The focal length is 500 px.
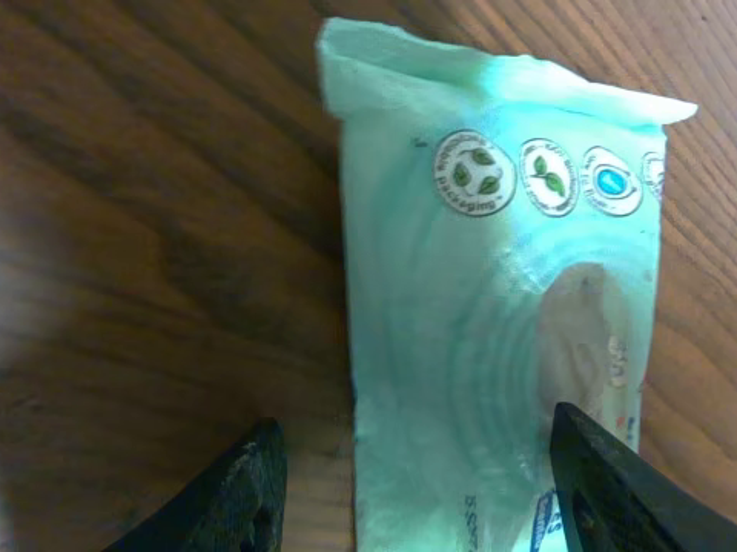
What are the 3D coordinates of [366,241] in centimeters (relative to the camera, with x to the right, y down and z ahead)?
(0.0, -0.6, 9.2)

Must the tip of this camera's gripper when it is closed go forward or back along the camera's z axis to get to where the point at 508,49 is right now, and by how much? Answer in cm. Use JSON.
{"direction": "forward", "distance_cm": 2.6}

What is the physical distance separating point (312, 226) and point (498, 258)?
0.121ft

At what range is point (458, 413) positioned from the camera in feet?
0.309

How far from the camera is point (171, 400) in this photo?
0.295ft

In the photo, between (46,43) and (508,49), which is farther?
(508,49)

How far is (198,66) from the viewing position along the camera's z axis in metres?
0.088

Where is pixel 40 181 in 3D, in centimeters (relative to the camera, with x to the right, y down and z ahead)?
(-5.0, -1.4, 7.9)

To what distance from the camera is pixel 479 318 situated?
3.57 inches

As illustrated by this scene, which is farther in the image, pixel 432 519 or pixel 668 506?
pixel 432 519

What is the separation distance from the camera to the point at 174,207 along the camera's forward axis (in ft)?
0.288

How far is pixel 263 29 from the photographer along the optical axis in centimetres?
9.3

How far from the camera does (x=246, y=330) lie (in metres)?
0.096

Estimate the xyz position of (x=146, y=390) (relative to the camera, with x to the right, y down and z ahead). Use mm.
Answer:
(-38, 20, 88)

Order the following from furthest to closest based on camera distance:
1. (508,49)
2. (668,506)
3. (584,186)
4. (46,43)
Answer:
(508,49), (584,186), (46,43), (668,506)

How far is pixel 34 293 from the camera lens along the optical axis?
0.261 feet

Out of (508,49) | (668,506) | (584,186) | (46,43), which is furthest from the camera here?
(508,49)

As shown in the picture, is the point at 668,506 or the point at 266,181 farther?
the point at 266,181

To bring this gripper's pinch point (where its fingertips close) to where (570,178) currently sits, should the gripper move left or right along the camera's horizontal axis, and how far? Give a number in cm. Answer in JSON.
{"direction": "right", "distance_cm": 3.4}

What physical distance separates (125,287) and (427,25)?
82mm

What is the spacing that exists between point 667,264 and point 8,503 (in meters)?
0.182

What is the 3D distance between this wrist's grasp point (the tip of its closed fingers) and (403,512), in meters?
0.015

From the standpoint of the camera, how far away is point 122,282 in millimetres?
85

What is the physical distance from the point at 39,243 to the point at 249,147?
0.120ft

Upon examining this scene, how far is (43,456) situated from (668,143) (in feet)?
0.604

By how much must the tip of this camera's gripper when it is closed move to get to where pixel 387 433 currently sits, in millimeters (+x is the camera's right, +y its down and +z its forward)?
(-2, -3, 5)

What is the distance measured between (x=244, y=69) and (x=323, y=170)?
2.3cm
